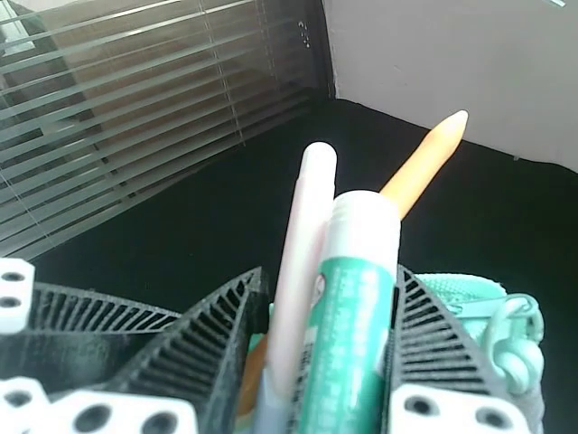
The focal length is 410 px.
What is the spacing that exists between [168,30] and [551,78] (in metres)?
0.53

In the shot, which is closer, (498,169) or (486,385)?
(486,385)

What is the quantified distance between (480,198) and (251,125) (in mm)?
438

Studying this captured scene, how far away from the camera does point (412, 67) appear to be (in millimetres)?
667

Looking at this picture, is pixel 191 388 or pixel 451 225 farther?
pixel 451 225

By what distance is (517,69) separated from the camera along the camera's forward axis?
0.52 metres

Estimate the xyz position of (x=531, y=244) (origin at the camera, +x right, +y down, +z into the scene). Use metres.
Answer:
(0.253, 0.030, 0.447)

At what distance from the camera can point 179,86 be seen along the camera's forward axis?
66.8 cm

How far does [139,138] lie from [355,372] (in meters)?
0.65

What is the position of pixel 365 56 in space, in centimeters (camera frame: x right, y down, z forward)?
(11.6, -28.5, 72.6)

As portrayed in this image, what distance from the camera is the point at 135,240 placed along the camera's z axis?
58.4cm

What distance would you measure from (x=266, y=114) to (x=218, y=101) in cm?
10.5

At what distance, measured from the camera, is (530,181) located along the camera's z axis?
1.675ft

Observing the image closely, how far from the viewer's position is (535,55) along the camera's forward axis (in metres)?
0.49

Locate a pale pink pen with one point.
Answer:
[302,243]

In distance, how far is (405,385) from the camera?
3.12 inches

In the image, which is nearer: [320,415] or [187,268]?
[320,415]

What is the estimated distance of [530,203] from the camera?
48.3 centimetres

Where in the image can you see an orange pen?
(428, 155)
